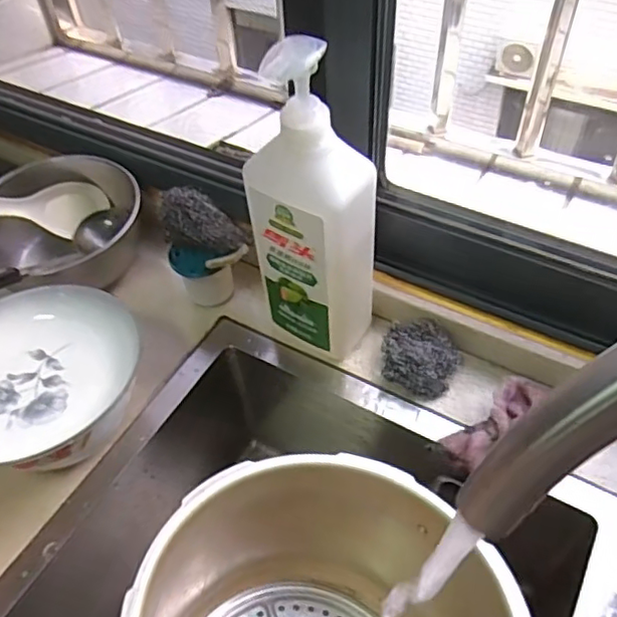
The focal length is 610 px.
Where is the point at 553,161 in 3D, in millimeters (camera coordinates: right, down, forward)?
(298, -179, 738)

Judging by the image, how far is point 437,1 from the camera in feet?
2.195

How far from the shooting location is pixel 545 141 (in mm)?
738

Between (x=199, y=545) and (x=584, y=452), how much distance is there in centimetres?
33.9

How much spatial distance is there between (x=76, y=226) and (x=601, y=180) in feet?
2.015

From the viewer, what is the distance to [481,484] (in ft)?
0.714

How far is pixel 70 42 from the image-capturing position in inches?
40.49

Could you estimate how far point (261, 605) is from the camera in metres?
0.545

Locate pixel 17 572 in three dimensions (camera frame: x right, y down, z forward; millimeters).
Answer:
(-227, 205, 472)

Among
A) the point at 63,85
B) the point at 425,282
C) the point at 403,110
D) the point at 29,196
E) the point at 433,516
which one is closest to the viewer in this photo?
the point at 433,516

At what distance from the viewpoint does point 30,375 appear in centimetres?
50.9

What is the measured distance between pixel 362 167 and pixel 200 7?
1.869 feet

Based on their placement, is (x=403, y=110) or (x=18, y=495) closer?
(x=18, y=495)

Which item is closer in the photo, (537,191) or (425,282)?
(425,282)

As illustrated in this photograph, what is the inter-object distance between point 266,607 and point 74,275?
1.216ft

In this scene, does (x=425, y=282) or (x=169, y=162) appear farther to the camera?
(x=169, y=162)

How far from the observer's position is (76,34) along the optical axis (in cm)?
101.5

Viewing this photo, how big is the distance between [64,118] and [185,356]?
404 millimetres

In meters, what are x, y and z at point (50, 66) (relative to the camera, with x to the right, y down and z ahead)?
(-0.413, -0.387, 0.971)

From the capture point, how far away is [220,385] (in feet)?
1.994

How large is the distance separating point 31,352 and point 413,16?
1.770 ft

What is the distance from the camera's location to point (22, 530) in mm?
490

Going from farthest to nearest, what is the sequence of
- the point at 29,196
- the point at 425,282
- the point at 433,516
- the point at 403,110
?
the point at 403,110
the point at 29,196
the point at 425,282
the point at 433,516
